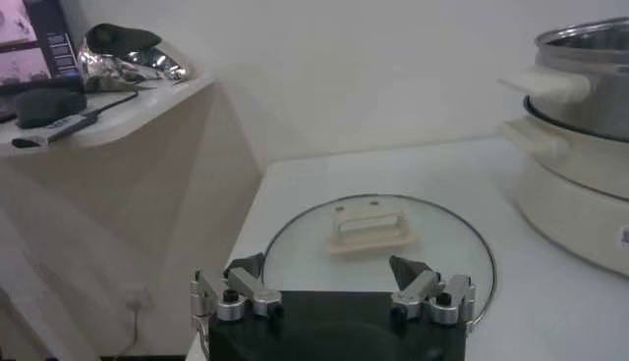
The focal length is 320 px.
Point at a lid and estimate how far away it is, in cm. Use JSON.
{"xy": [330, 249], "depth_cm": 38.6}
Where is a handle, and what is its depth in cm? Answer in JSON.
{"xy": [560, 86], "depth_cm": 29.3}
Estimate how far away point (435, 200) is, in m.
0.492
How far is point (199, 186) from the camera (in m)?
0.753
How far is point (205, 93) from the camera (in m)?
0.645
